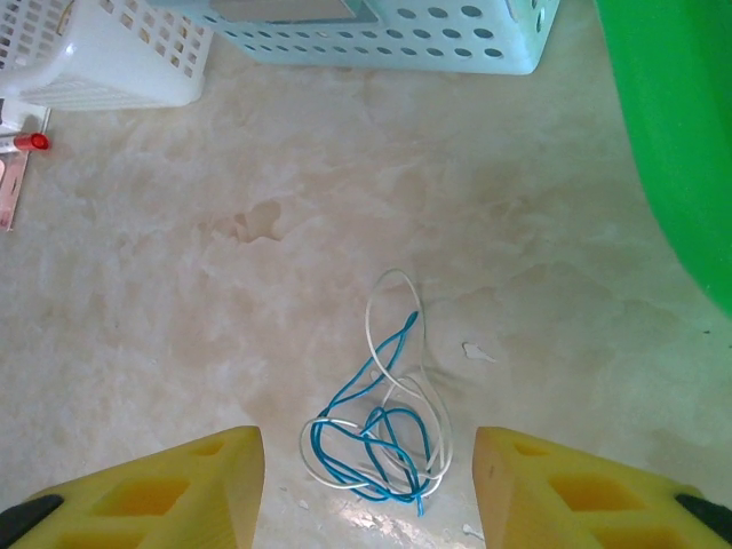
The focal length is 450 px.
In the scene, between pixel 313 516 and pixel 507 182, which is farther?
pixel 313 516

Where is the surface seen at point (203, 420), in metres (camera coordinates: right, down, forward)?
(-0.104, 0.090, 0.285)

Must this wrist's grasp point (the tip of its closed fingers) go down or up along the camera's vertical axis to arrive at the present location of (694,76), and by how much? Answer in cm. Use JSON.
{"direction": "up", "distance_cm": 7.9}

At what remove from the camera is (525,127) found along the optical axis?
210mm

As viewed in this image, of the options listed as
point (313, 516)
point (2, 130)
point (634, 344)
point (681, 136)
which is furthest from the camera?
point (2, 130)

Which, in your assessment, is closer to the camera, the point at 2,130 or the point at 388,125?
the point at 388,125

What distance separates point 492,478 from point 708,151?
0.079 meters

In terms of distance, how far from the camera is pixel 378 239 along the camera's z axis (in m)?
0.241

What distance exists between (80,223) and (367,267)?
30.4 centimetres

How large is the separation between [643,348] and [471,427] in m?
0.077

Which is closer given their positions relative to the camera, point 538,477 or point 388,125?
point 538,477

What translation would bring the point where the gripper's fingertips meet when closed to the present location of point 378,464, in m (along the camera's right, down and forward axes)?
(0.005, 0.056, 0.127)

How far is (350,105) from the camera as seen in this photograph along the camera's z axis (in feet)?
0.869

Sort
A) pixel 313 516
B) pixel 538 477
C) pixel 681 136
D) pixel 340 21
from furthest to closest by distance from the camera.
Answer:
1. pixel 313 516
2. pixel 340 21
3. pixel 681 136
4. pixel 538 477

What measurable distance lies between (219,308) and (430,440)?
0.162 metres

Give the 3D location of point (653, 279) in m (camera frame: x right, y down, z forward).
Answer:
(0.113, 0.000, 0.175)

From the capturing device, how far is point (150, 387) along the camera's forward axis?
12.42 inches

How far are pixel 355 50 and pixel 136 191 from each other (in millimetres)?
223

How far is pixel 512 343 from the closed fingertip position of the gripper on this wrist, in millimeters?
123

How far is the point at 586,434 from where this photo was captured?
0.178 m

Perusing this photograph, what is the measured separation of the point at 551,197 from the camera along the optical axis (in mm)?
199

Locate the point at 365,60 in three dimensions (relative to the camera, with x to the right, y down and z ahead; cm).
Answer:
(0.0, -12.2, 25.0)

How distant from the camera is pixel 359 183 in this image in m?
0.253

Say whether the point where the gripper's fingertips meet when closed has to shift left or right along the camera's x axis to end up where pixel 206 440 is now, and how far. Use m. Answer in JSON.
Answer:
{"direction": "left", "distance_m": 0.030}

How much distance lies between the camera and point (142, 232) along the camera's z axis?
35.0 centimetres

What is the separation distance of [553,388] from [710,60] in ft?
0.427

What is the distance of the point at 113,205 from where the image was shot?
376 millimetres
